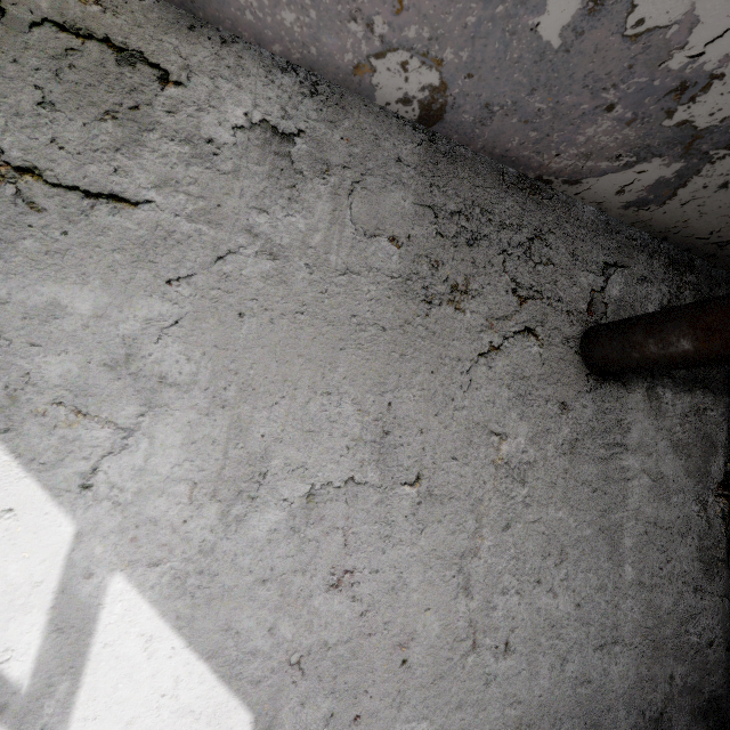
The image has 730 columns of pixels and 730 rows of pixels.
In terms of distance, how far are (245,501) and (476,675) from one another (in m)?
2.52

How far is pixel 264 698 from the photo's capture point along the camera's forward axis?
8.45 feet

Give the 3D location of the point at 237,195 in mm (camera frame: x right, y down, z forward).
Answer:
(-1027, -1368, 2947)

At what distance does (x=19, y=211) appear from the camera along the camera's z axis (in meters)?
2.44

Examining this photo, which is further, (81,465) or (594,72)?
(594,72)

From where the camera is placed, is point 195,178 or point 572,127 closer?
point 195,178

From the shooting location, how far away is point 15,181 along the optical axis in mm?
2451

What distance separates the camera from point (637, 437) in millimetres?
4148

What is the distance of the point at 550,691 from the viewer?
3367 millimetres

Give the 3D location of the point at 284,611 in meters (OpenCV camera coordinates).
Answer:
(-0.59, 1.82, 2.69)

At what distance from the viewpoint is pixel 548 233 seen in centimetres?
407

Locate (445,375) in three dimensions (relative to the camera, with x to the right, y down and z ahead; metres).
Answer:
(0.75, 0.10, 3.40)

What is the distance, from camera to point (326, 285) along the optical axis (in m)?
3.11

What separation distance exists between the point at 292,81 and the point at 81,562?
4051 millimetres

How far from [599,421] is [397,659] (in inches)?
121

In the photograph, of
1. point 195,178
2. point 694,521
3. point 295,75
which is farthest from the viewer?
point 694,521

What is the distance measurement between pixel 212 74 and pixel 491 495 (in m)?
4.36

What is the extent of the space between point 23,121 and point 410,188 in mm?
2960

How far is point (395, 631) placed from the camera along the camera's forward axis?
295 centimetres

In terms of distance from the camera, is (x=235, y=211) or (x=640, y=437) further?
(x=640, y=437)

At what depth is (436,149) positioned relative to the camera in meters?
3.68

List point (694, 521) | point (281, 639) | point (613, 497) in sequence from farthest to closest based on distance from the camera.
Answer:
point (694, 521)
point (613, 497)
point (281, 639)

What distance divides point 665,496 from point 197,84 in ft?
20.4
